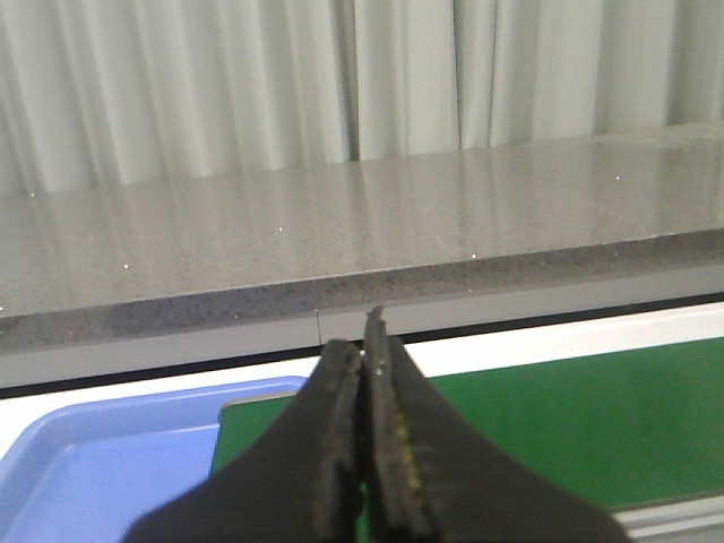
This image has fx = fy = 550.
Find the blue tray. Give the pixel, then the depth in cm. [102, 463], 48 cm
What's the 3D distance pixel [333, 304] to pixel [250, 66]? Use cm. Leave out the unit. 68
Estimate the distance between the camera and pixel [291, 74]. Use cm. Leave out the unit. 113
Locate the green conveyor belt with one point. [543, 420]
